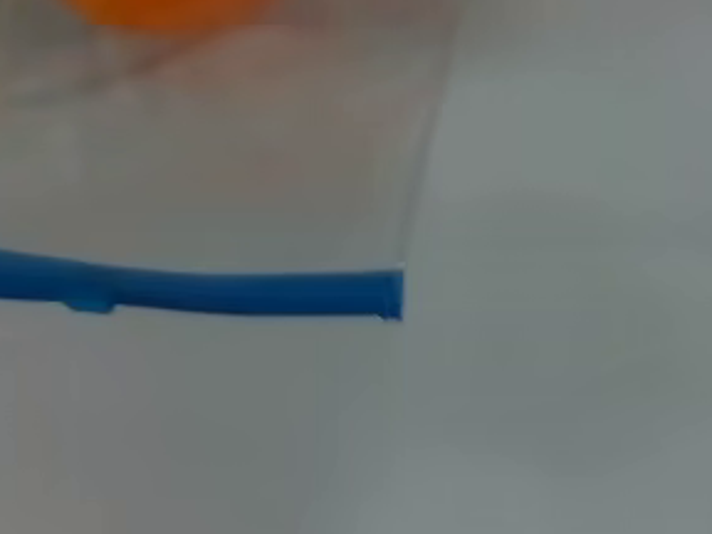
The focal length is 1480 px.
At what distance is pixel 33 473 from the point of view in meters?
0.41

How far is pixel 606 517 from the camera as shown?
1.165 ft

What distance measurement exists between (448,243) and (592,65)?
0.06 meters

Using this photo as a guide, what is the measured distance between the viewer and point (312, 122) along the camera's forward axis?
0.40 m

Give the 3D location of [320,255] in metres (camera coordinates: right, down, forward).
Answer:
(-0.009, -0.003, 0.393)

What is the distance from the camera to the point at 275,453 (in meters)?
0.39

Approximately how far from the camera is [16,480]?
1.339 feet

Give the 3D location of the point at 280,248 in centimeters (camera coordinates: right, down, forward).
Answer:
(-2.0, -0.5, 39.7)

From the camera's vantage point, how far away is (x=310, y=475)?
38.1 cm

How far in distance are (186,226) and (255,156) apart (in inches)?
1.05

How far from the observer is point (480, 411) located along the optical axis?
37.0cm

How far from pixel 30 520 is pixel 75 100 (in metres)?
0.12

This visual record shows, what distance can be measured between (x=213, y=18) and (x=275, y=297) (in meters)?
0.09

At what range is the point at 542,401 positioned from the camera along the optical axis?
36.6cm

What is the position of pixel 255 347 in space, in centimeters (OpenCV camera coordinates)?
(-2.6, 2.1, 39.4)

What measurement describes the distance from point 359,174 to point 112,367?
8.5 cm

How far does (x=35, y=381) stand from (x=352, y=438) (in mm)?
93

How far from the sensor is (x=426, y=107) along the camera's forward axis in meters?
0.39
